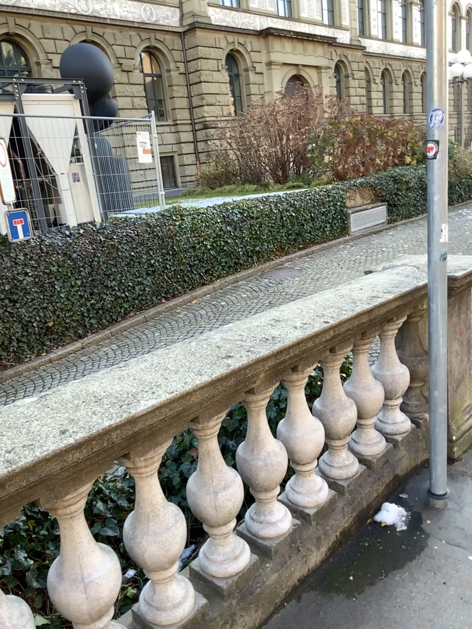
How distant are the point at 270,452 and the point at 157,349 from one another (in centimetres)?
60

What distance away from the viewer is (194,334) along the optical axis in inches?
71.2

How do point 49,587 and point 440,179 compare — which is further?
point 440,179

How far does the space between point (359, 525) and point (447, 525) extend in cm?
39

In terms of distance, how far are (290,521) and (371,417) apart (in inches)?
28.8

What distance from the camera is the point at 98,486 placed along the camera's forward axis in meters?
2.51

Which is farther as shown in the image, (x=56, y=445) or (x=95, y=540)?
(x=95, y=540)

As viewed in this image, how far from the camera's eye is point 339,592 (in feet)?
6.61

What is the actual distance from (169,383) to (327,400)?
1028mm

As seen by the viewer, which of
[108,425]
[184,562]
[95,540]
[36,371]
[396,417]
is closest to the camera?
[108,425]

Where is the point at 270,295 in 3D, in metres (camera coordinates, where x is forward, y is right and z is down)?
(2.31, 0.16, -0.06)

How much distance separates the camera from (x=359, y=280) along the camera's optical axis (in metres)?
2.47

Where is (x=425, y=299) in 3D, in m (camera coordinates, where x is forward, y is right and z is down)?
(2.31, 0.85, -0.03)

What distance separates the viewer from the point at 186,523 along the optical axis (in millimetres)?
1956

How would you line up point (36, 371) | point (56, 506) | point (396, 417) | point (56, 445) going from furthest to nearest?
point (396, 417) → point (36, 371) → point (56, 506) → point (56, 445)

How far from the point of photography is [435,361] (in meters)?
2.24

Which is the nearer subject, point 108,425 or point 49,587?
point 108,425

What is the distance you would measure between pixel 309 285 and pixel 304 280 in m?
0.13

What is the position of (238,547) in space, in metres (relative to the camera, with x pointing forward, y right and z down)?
(1.85, 0.01, 0.86)

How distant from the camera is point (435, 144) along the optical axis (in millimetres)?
1983

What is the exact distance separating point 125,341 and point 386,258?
181cm

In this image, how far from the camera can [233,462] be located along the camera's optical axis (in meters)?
2.32

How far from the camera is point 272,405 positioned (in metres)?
2.61
